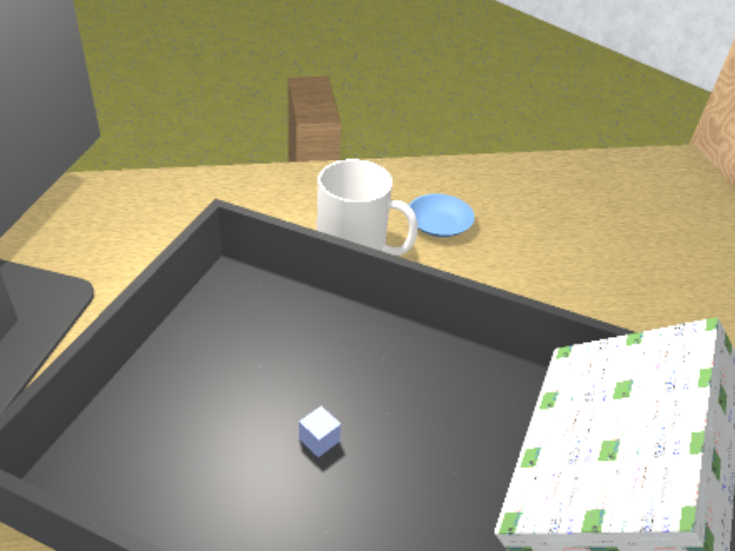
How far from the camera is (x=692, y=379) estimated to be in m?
0.607

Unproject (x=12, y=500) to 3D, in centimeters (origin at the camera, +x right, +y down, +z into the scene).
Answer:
(-28.0, 17.7, 56.1)

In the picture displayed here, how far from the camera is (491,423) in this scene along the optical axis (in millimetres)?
725

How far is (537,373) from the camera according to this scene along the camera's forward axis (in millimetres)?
779

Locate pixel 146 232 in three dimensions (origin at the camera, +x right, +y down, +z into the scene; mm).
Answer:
(-277, -53, 909)

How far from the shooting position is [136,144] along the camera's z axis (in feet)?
8.877

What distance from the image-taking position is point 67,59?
0.810 m

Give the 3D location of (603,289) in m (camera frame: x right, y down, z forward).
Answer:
(0.277, 0.017, 0.889)

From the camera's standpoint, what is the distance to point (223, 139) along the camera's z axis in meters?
2.767

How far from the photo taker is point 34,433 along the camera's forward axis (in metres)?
0.635

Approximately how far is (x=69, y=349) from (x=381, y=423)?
11.88 inches

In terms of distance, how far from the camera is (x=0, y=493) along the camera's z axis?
56.3 centimetres

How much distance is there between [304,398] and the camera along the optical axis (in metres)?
0.731
